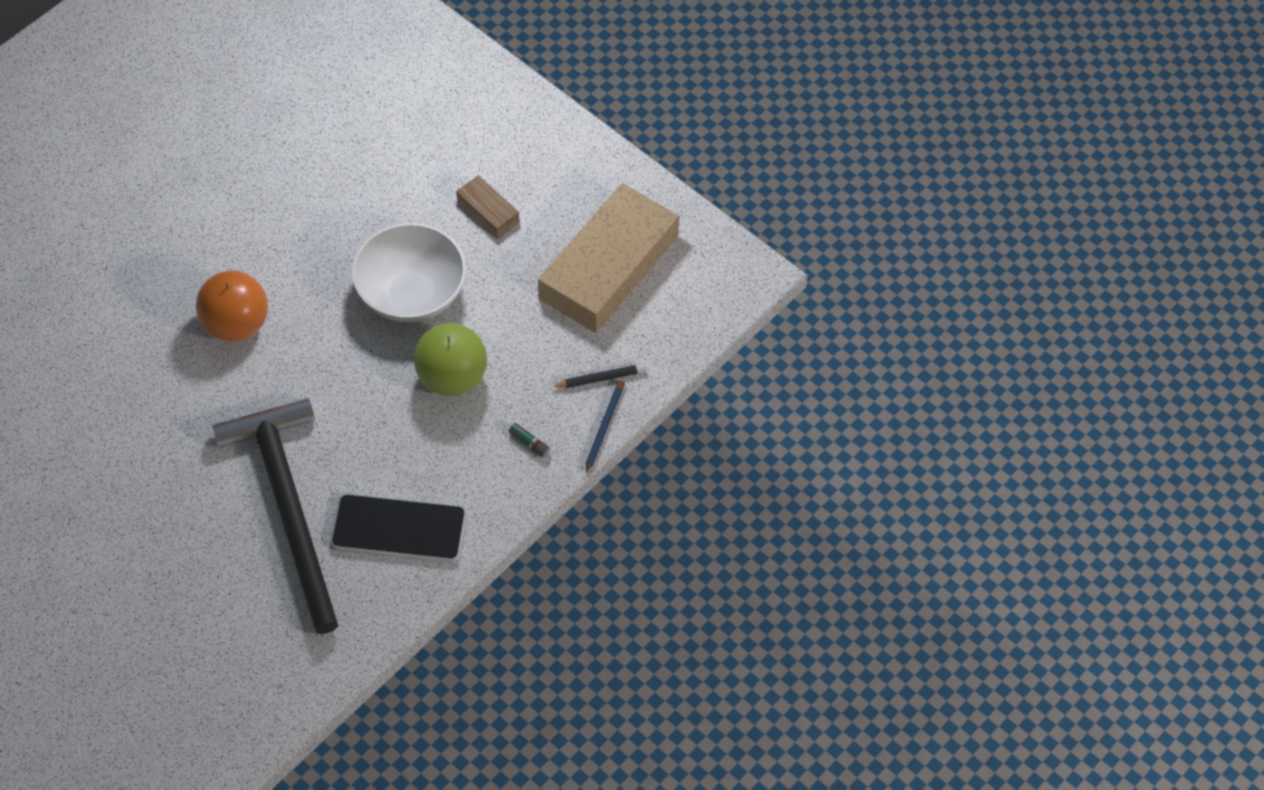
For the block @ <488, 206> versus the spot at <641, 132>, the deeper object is the spot at <641, 132>.
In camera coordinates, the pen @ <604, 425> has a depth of 2.52 meters.
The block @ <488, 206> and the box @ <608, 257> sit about 0.16 meters from each other.
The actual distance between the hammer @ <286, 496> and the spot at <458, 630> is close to 0.72 meters.
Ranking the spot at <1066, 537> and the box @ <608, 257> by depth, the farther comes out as the spot at <1066, 537>.
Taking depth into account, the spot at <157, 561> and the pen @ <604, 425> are 0.51 meters apart.
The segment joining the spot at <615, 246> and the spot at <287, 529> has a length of 0.50 meters.
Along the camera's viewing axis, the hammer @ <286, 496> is 2.45 meters out.
